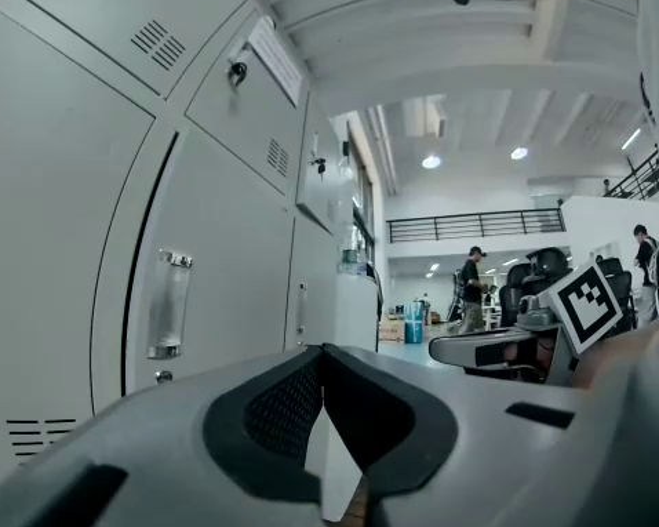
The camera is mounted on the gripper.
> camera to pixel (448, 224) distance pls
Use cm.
about 575.6 cm
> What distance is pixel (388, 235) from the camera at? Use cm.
about 641.3 cm
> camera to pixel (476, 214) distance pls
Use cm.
about 540.5 cm
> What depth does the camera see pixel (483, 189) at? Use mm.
about 5295 mm
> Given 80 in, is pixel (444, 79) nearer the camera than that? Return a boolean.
true
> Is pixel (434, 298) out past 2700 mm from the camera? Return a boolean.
true
